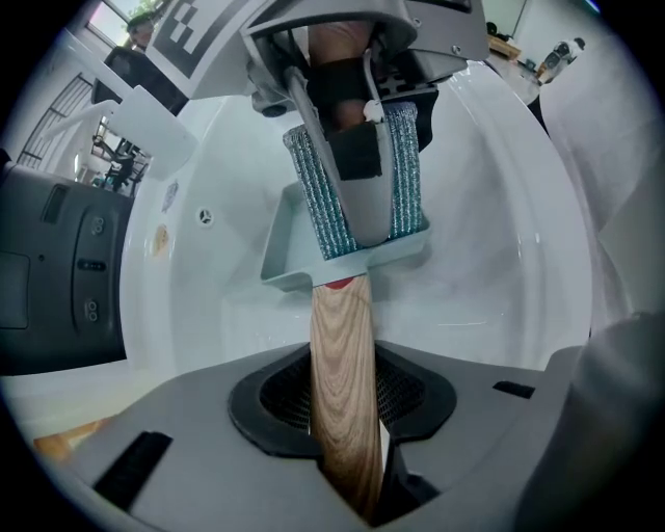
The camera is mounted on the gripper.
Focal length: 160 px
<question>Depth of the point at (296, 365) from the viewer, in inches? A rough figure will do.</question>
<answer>3</answer>
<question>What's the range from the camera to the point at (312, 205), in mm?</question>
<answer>97</answer>
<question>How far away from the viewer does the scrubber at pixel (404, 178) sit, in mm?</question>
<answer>84</answer>
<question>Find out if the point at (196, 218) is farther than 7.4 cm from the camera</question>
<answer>yes</answer>
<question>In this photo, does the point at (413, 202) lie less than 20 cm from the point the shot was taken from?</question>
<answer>yes</answer>
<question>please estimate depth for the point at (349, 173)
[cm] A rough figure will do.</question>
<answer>6</answer>
